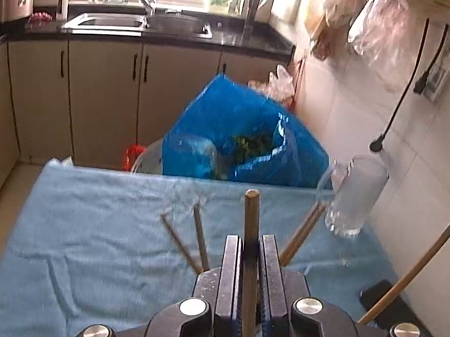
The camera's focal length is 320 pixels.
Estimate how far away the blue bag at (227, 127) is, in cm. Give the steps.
Physical size ≈ 39.7 cm
Opposite edges: (174, 123), (314, 136)
Apparent size = √((314 - 174)² + (136 - 123)²) = 141 px
Distance from the camera = focal length × physical size / apparent size = 320 × 39.7 / 141 = 90.1 cm
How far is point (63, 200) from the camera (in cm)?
50.2
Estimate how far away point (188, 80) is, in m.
1.450
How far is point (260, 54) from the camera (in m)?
1.438
